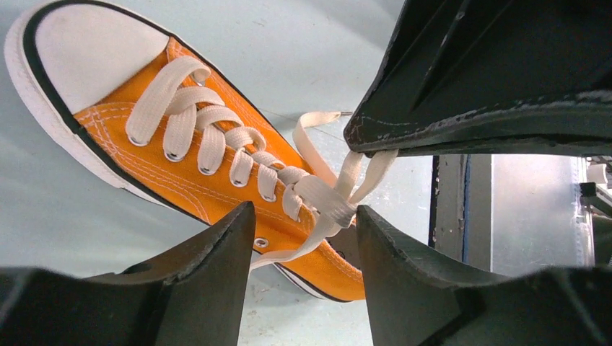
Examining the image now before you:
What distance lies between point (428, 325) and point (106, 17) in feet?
0.58

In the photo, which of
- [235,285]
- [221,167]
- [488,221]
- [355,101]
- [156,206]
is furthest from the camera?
[488,221]

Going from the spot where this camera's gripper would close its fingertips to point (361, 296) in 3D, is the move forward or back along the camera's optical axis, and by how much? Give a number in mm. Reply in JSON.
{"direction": "forward", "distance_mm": 54}

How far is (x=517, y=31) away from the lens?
78mm

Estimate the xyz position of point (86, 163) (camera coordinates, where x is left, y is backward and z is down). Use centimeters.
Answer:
(10.7, -14.9, -0.5)

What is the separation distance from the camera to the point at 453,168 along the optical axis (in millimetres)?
372

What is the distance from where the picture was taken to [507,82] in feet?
0.26

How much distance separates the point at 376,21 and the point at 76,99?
28.5 cm

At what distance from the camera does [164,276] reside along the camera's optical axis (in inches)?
2.57

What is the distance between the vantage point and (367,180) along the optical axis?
0.404 feet

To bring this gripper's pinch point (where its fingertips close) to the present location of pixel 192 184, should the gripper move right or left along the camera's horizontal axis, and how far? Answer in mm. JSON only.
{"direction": "left", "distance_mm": 56}

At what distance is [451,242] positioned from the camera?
1.159ft

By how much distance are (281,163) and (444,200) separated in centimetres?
25.8

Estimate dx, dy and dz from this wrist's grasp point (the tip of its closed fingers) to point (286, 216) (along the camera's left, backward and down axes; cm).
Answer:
(0.9, -2.0, 0.6)

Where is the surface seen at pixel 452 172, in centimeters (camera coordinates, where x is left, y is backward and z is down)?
(-17.2, -37.0, -0.1)

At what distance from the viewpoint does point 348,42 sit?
29.4cm

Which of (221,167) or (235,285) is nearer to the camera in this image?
(235,285)

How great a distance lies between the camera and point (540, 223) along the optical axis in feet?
1.67

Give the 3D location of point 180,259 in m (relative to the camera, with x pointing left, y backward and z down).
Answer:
(0.034, -0.082, 0.023)

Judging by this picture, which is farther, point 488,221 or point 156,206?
point 488,221

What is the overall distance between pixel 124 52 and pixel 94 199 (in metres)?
0.08

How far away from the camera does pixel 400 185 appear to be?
0.32m

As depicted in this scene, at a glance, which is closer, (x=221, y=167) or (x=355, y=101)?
(x=221, y=167)

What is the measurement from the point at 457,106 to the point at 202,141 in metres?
0.11

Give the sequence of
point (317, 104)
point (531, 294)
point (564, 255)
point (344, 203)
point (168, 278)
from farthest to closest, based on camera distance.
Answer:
point (564, 255) → point (317, 104) → point (344, 203) → point (168, 278) → point (531, 294)

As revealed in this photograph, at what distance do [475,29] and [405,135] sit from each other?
0.117ft

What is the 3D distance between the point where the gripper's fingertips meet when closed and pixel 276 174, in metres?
0.02
